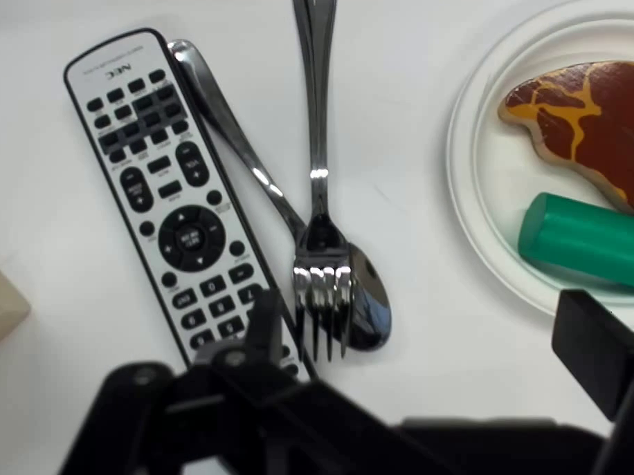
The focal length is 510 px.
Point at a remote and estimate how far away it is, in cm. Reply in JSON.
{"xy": [201, 256], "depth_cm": 22.2}
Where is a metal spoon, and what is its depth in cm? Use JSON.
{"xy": [370, 322], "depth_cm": 22.5}
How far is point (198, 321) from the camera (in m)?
0.22
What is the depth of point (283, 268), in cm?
24.0
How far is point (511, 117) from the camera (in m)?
0.23
